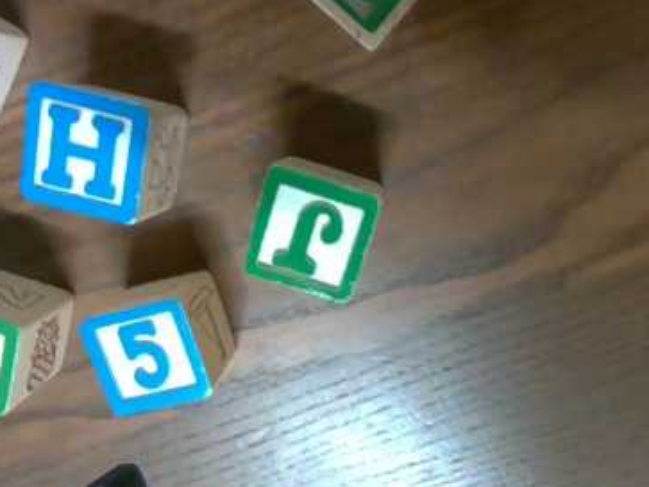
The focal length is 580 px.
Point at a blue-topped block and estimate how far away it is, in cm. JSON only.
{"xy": [102, 151], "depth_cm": 14.5}
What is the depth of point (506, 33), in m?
0.166
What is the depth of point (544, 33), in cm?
16.6
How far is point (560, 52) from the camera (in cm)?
16.7
